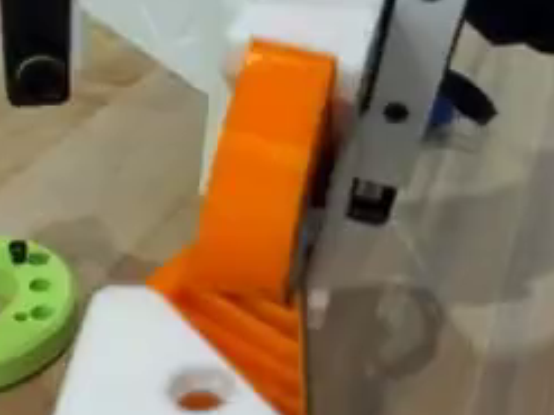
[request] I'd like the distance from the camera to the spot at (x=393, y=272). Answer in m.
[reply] 0.437 m, roughly.
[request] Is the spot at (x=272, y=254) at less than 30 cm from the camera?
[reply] Yes
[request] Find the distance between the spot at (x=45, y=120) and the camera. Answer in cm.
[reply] I'd say 53.7 cm.
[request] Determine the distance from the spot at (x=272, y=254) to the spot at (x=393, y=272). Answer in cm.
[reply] roughly 28.5 cm
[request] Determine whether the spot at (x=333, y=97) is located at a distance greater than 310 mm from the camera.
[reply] No
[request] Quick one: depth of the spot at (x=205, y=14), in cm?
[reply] 27.1 cm from the camera.
